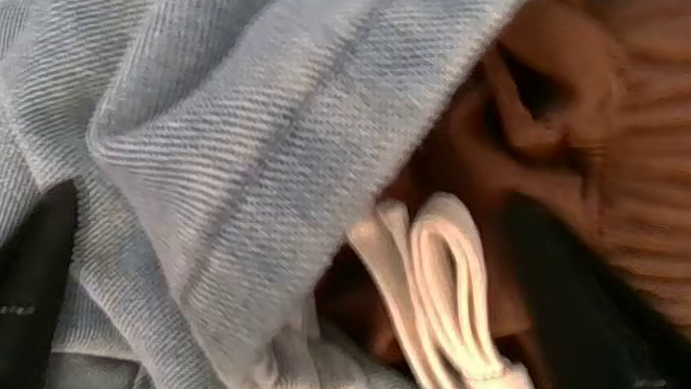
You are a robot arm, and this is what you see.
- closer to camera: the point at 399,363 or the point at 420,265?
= point at 420,265
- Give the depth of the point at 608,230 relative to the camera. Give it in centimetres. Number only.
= 15.4
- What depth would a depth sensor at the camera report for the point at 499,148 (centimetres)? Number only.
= 15.2
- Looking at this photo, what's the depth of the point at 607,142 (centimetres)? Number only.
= 14.8
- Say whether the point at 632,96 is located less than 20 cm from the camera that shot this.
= yes
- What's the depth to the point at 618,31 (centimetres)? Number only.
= 14.2
